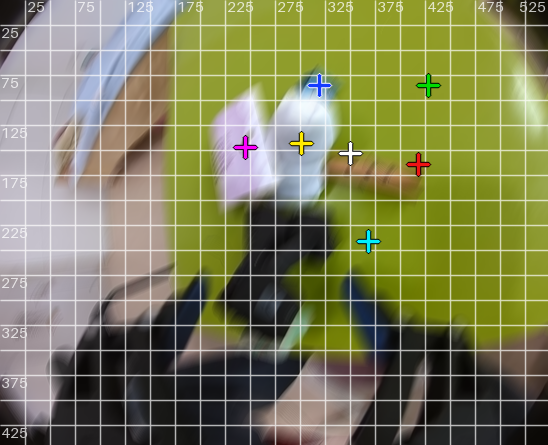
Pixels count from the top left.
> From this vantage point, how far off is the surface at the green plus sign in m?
about 0.088 m
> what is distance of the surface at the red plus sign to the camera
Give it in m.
about 0.100 m
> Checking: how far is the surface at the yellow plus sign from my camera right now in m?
about 0.096 m
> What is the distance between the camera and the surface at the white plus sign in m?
about 0.122 m
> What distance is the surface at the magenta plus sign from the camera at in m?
about 0.112 m
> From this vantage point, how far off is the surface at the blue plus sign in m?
about 0.109 m
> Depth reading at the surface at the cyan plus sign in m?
about 0.119 m
